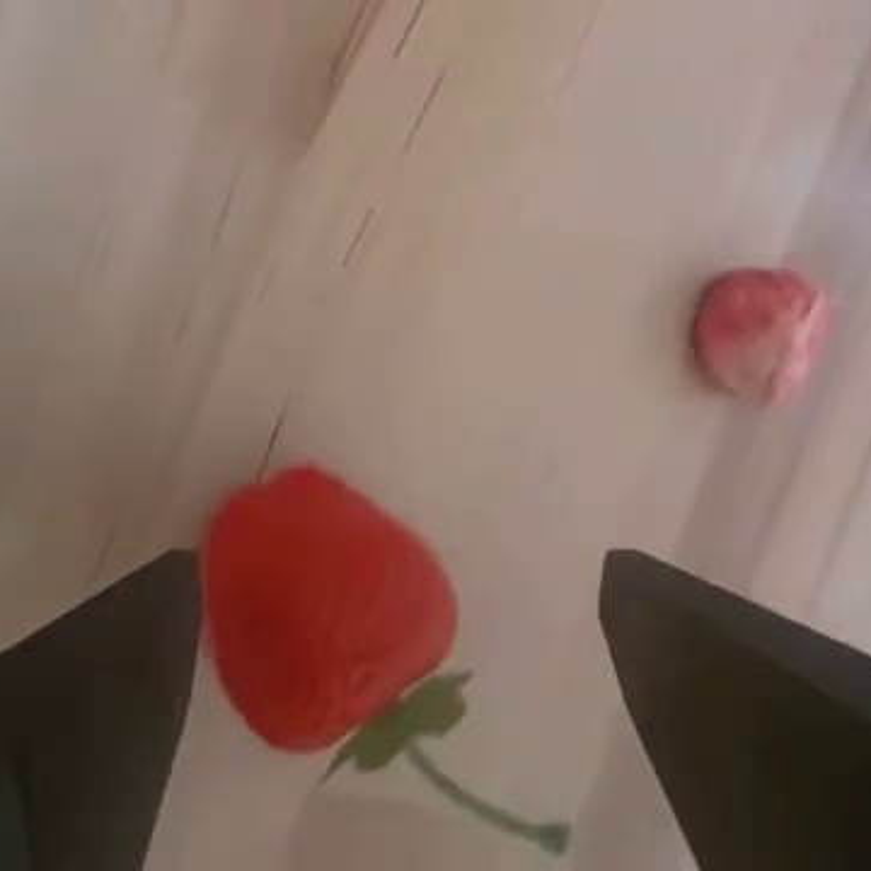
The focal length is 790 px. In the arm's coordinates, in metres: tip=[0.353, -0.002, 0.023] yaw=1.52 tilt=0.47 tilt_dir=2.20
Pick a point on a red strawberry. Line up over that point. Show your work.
Red strawberry: pixel (325, 608)
Spot straight below the gripper: (403, 569)
Error right in the picture ≈ -0.012 m
Error up in the picture ≈ -0.005 m
Picture right, in the arm's axes = (cos(yaw), sin(yaw)) = (cos(1.52), sin(1.52)) = (0.051, 0.999)
Picture up, in the arm's axes = (-sin(yaw), cos(yaw)) = (-0.999, 0.051)
Move = error right × picture right + error up × picture up = -0.012 × (0.051, 0.999) + (-0.005) × (-0.999, 0.051) = (0.004, -0.012) m
New position = tip + move = (0.353, -0.002) + (0.004, -0.012) = (0.357, -0.014) m
Distance to move = √(0.004² + (-0.012)²) = 0.013 m
Lined up to begin with (within 0.02 m)? 0.013 < 0.02, so yes
